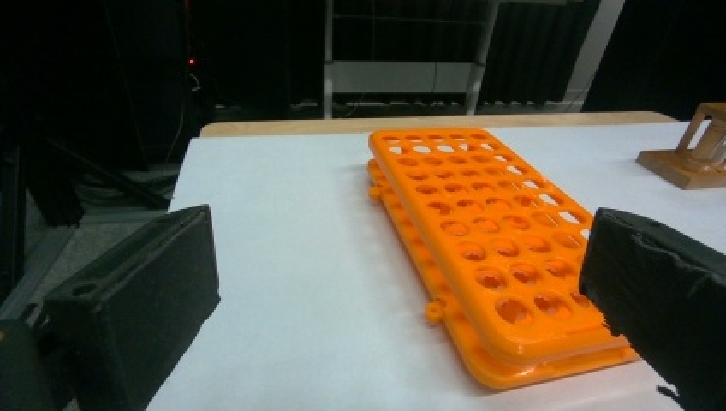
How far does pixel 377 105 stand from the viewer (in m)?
2.32

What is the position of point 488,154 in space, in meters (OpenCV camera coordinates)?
(0.111, -0.046, 0.330)

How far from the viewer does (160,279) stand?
0.07m

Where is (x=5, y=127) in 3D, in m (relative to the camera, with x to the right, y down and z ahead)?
(-1.008, -0.223, 1.043)

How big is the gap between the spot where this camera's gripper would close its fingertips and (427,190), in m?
0.17

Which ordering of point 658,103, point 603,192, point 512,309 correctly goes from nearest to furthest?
point 512,309
point 603,192
point 658,103

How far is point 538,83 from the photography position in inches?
99.21

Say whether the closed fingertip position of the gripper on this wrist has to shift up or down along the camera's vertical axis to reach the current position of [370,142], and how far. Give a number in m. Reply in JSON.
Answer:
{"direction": "up", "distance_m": 0.066}

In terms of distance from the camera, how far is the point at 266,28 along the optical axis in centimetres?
156.4

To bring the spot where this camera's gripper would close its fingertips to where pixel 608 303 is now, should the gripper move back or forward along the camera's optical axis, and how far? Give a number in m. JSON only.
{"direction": "back", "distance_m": 0.033}

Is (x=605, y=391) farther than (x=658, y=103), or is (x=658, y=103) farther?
(x=658, y=103)

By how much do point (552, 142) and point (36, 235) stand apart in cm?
146.8

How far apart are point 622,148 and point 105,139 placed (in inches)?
55.35

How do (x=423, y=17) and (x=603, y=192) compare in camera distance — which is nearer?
(x=603, y=192)

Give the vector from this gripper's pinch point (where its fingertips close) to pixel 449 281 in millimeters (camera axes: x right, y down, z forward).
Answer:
(38, 34, 93)

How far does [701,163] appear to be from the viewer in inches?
15.97

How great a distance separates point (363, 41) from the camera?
191.4cm

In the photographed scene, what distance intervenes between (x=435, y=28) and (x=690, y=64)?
1179mm

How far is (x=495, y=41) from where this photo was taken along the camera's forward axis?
7.443 ft

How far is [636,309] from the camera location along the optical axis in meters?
0.07

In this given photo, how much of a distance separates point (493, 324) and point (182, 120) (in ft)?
4.74

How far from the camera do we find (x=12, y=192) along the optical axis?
3.365ft

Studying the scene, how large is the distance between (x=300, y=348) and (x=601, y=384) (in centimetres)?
17.0

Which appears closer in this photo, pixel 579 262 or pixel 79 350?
pixel 79 350

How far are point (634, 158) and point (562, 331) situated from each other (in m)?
0.40

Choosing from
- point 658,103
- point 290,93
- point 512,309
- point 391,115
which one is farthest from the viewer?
point 391,115

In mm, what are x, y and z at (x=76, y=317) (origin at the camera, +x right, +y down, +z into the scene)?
(-42, 16, 53)
